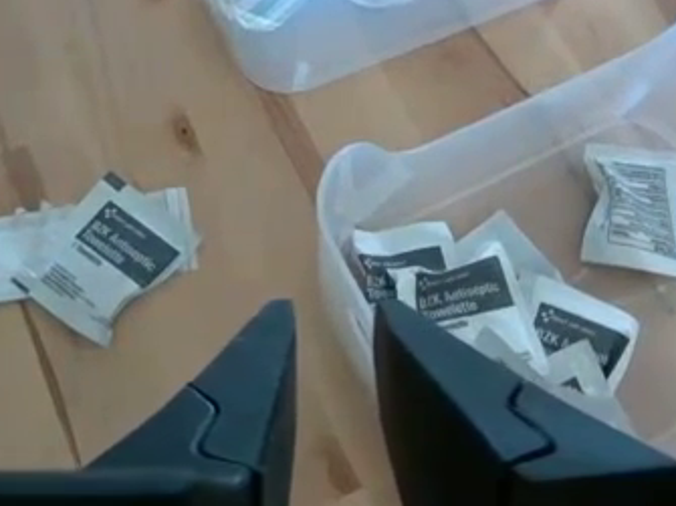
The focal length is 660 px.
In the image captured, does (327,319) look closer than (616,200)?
Yes

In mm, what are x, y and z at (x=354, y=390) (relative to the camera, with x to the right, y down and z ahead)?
(5, 50, 247)

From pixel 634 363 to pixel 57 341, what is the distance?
0.720ft

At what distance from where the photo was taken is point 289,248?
10.24 inches

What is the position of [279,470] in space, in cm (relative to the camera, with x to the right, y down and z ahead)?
(-0.7, 2.5, 7.6)

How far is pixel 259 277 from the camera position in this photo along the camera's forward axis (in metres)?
0.255

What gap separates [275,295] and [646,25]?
224 millimetres

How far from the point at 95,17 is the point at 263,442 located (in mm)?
269

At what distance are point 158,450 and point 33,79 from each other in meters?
0.252

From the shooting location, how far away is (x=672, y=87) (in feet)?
0.991

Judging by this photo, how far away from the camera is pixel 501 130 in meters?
0.264

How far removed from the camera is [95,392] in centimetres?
23.2

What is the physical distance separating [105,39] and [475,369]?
9.97 inches

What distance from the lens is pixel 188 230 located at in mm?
252

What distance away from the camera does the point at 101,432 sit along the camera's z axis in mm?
229

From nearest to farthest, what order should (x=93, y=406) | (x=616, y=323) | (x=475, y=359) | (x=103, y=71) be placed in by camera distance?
(x=475, y=359), (x=93, y=406), (x=616, y=323), (x=103, y=71)

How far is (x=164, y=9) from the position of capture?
0.939 feet

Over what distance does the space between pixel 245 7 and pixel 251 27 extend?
0.011 m

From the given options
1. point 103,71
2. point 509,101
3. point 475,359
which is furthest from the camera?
point 509,101

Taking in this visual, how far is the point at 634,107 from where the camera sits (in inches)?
11.60

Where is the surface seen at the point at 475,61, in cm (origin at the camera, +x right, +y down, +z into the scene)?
(6.2, -8.8, 30.2)

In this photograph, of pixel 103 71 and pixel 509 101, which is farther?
pixel 509 101

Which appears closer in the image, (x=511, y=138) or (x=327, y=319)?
(x=327, y=319)
